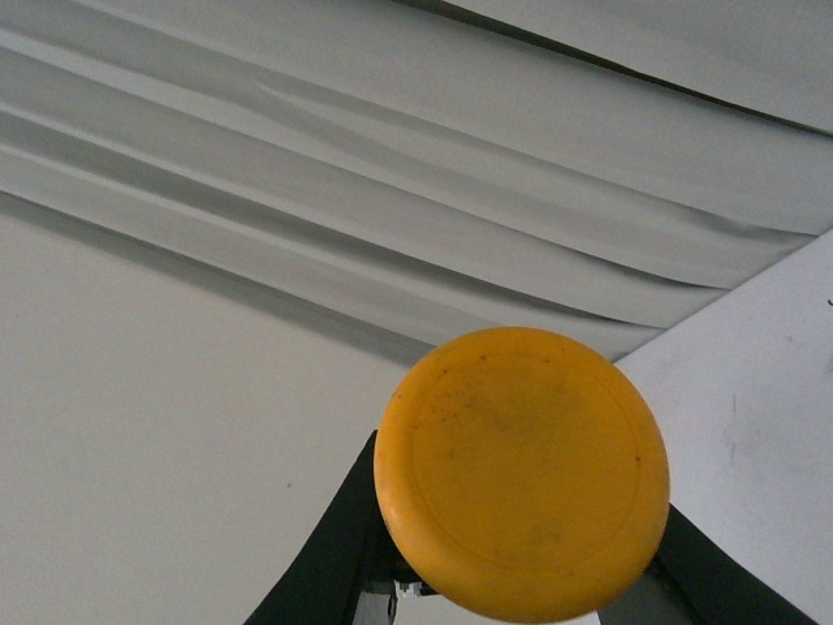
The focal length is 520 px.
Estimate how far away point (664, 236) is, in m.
0.495
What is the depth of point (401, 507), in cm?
6.4
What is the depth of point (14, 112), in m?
0.596
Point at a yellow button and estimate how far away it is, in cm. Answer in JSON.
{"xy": [522, 469], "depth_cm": 6.5}
